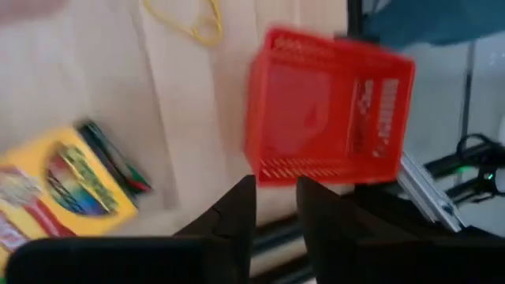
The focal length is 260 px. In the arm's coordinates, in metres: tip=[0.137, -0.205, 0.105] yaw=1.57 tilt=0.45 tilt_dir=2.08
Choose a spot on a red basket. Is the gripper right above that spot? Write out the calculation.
Red basket: pixel (330, 86)
Going straight down, the gripper lands at: (212, 149)
Error right in the image ≈ 0.120 m
Error up in the image ≈ 0.056 m
Image right, in the arm's axes = (cos(yaw), sin(yaw)) = (cos(1.57), sin(1.57)) = (0.001, 1.000)
Image up, in the arm's axes = (-sin(yaw), cos(yaw)) = (-1.000, 0.001)
Move = error right × image right + error up × image up = 0.120 × (0.001, 1.000) + 0.056 × (-1.000, 0.001) = (-0.056, 0.120) m
New position = tip + move = (0.137, -0.205) + (-0.056, 0.120) = (0.081, -0.085) m
Length of the move = √((-0.056)² + 0.120²) = 0.132 m
Lined up (within 0.02 m)? 0.132 ≥ 0.02, so no
